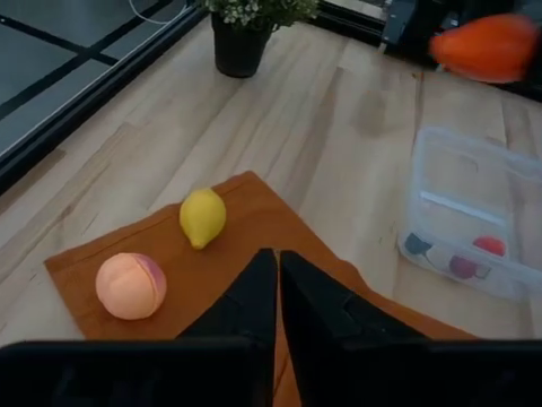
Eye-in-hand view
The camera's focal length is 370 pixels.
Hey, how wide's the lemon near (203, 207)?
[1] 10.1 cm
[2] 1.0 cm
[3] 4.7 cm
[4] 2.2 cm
3
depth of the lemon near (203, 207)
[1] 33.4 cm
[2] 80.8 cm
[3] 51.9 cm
1
